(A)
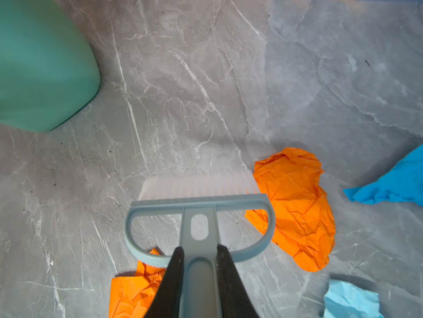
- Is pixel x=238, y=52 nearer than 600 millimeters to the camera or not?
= Yes.
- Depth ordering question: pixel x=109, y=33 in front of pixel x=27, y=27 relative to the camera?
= No.
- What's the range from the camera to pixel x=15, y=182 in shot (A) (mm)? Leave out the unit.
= 322
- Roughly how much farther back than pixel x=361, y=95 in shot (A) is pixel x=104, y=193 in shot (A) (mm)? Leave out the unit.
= 43
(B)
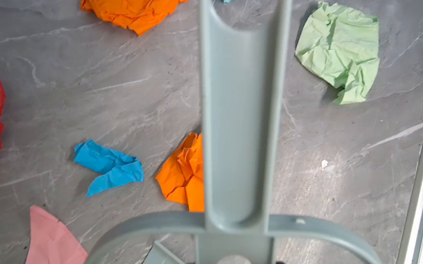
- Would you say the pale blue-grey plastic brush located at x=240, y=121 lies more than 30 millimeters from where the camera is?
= Yes.
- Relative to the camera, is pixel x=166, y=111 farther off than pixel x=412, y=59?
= No.
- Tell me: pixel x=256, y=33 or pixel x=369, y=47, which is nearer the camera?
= pixel x=256, y=33
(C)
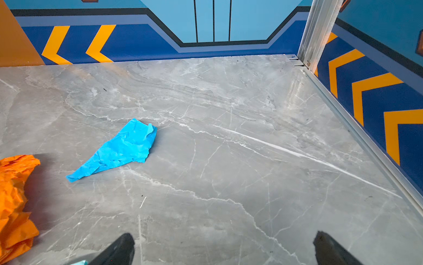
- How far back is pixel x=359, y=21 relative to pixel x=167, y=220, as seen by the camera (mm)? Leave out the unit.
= 135
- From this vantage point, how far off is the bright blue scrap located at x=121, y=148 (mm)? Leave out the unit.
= 227
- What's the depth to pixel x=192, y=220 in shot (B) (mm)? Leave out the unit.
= 80
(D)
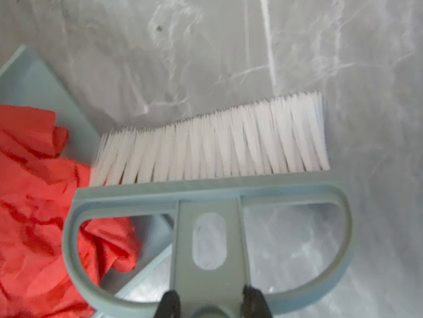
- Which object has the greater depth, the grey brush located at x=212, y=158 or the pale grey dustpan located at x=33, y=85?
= pale grey dustpan
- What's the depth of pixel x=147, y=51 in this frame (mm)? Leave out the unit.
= 173
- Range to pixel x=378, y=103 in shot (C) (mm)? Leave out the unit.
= 290
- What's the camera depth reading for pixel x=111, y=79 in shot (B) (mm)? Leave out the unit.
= 300
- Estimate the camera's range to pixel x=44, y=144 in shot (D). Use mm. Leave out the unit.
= 155
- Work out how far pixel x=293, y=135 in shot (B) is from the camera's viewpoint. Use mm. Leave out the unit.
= 317
